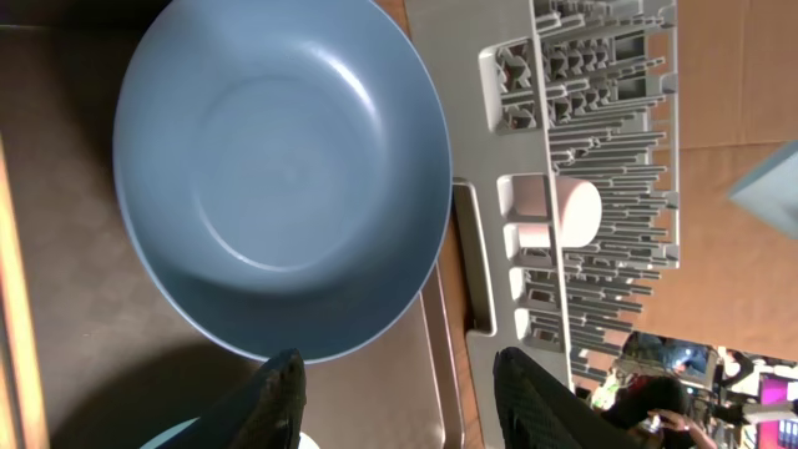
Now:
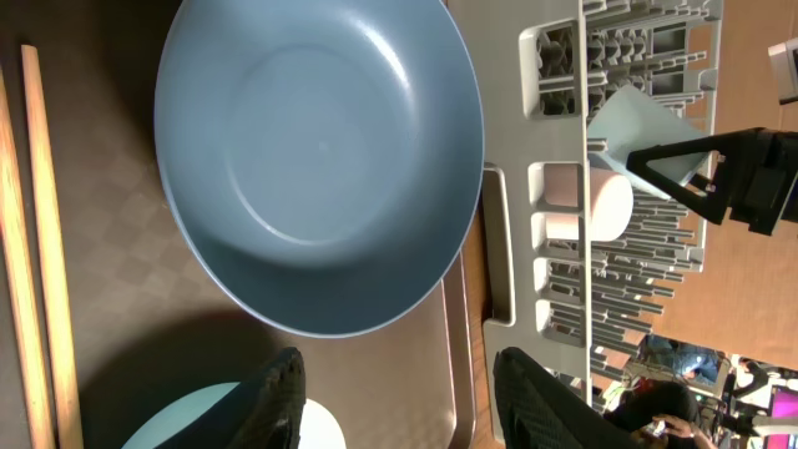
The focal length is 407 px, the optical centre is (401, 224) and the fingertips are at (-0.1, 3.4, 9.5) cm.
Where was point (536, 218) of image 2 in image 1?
[509, 230]
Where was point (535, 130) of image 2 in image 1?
[500, 144]
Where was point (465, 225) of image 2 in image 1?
[439, 236]
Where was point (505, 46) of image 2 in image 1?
[467, 65]
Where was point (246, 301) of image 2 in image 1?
[216, 333]
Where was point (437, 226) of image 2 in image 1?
[410, 241]
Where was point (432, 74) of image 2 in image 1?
[395, 97]
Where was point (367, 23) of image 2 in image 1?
[329, 53]
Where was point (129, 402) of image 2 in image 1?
[104, 444]
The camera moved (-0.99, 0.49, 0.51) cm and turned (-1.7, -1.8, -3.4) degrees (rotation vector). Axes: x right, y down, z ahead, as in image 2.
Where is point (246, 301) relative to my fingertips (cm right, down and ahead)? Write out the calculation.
In image 1: (216, 333)
Lens distortion: small
With the camera's turn undone = (216, 333) rotated by (1.7, 1.8, 3.4) degrees = (227, 308)
Disparity in x = 227 − 246 = -19 px
Pixels from centre = 227 − 401 = -174 px
Depth = (focal length × move right − pixels from centre × move ahead) / disparity = (407 × (-0.99) − (-174) × 0.51) / (-19) = (-402.93 − (-88.74)) / (-19) = -314.19 / (-19) = 16.5 cm
Right of the camera = (x − centre x) × depth / focal length = (246 − 401) × 16.5 / 407 = -6.3 cm
Down from the camera = (y − centre y) × depth / focal length = (301 − 224) × 16.5 / 407 = 3.1 cm
From the fingertips = (right, down, depth) − fingertips = (-6.3, 3.1, 16.5) − (-0.1, 3.4, 9.5) = (-6.2, -0.3, 7.0) cm
Would closing now pinch that exact spot? no
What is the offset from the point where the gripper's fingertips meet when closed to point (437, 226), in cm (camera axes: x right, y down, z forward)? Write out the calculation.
In image 1: (410, 241)
Lens distortion: small
With the camera's turn undone = (410, 241) rotated by (1.7, 1.8, 3.4) degrees = (422, 230)
Disparity in x = 422 − 437 = -15 px
Pixels from centre = 422 − 401 = 21 px
Depth = (focal length × move right − pixels from centre × move ahead) / disparity = (407 × (-0.99) − 21 × 0.51) / (-15) = (-402.93 − 10.71) / (-15) = -413.64 / (-15) = 27.6 cm
Right of the camera = (x − centre x) × depth / focal length = (437 − 401) × 27.6 / 407 = 2.4 cm
Down from the camera = (y − centre y) × depth / focal length = (226 − 224) × 27.6 / 407 = 0.1 cm
From the fingertips = (right, down, depth) − fingertips = (2.4, 0.1, 27.6) − (-0.1, 3.4, 9.5) = (2.5, -3.3, 18.1) cm
Would closing now pinch that exact spot? no
